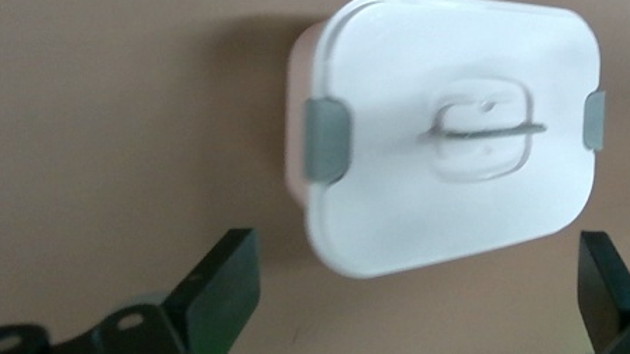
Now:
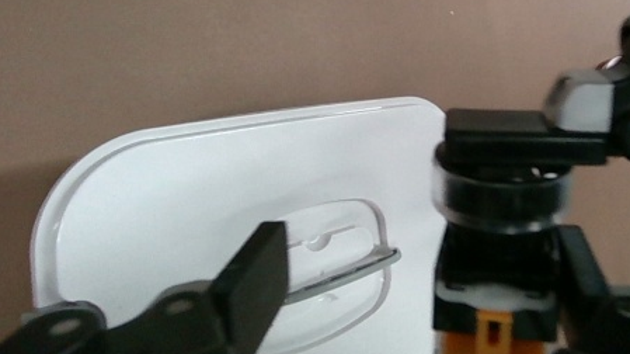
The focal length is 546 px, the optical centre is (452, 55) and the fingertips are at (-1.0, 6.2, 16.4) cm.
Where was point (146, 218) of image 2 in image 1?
[381, 55]
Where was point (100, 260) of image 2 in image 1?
[353, 76]
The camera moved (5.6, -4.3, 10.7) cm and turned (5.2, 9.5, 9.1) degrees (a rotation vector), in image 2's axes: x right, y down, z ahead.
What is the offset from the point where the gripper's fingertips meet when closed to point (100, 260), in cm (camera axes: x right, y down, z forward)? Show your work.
In image 1: (353, 76)
Lens distortion: small
Without the rotation = (353, 76) rotated by (-5.2, -9.5, -9.1) degrees = (264, 152)
Shift in x = 264 − 100 = 164 px
Pixels from centre = 264 − 452 = -188 px
Depth = (focal length × move right − pixels from centre × move ahead) ÷ shift = (546 × 5.6 − (-188) × 10.7) ÷ 164 = (3057.6 − (-2011.6)) ÷ 164 = 5069.2 ÷ 164 = 30.9 cm
Right of the camera ≈ -20.2 cm
Down from the camera ≈ 11.8 cm
Offset = (right, down, depth) − fingertips = (-20.2, 11.8, 30.9) − (-1.0, 6.2, 16.4) = (-19.2, 5.6, 14.5) cm
Between the fingers? no
